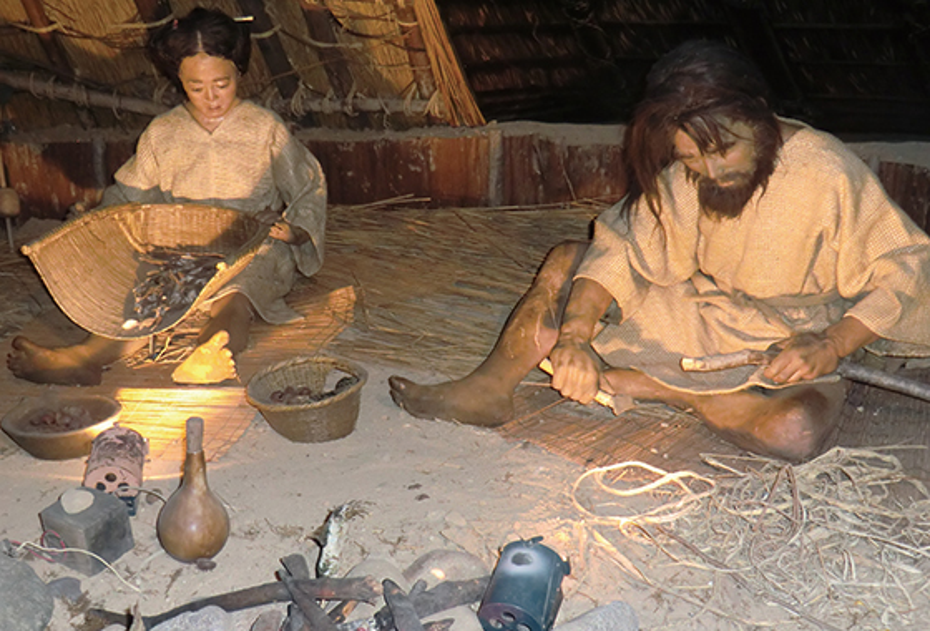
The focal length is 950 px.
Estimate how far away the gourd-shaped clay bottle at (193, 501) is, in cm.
238.5
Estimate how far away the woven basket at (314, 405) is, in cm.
301.6
